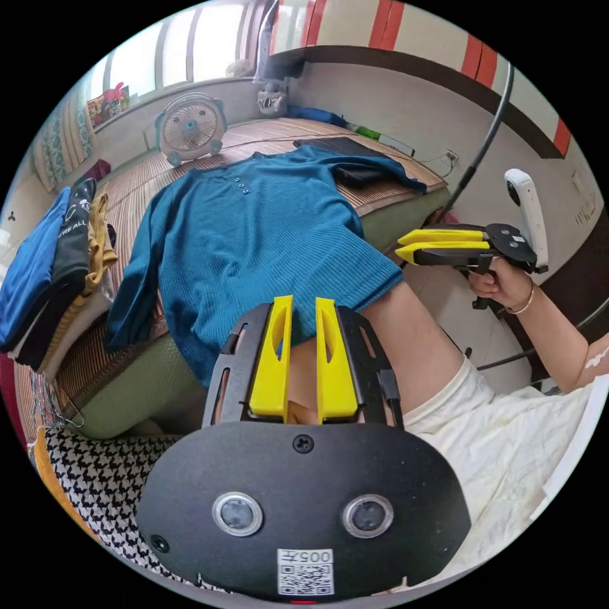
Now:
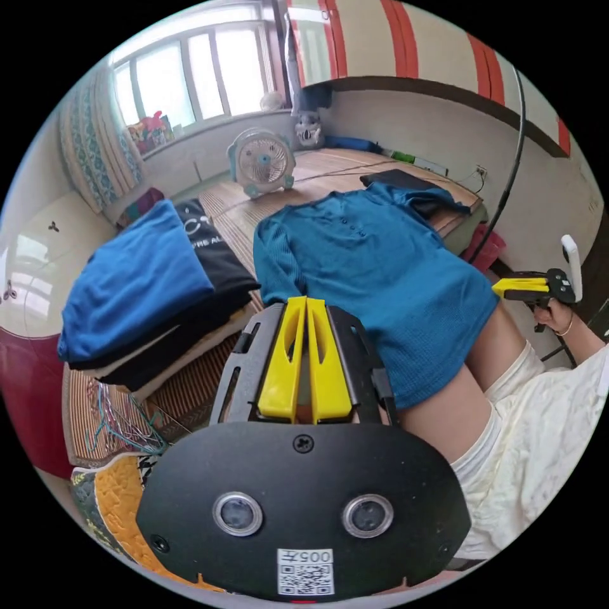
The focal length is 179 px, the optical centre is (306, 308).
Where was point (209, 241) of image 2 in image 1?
[71, 227]
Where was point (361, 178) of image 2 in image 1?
[295, 142]
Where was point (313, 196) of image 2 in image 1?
[232, 160]
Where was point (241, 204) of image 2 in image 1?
[163, 173]
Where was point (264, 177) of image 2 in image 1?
[190, 143]
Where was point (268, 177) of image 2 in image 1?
[195, 144]
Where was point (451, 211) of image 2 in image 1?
[399, 185]
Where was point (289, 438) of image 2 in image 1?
on the gripper
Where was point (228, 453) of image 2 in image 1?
on the gripper
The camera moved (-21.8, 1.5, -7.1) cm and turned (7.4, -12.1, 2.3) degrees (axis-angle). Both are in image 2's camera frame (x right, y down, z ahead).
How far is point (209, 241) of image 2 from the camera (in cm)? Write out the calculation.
In image 1: (71, 227)
Lens distortion: too large to triangulate
Estimated depth ~ 28.9 cm
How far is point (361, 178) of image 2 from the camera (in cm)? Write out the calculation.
In image 1: (295, 142)
Lens distortion: too large to triangulate
Estimated depth ~ 71.0 cm
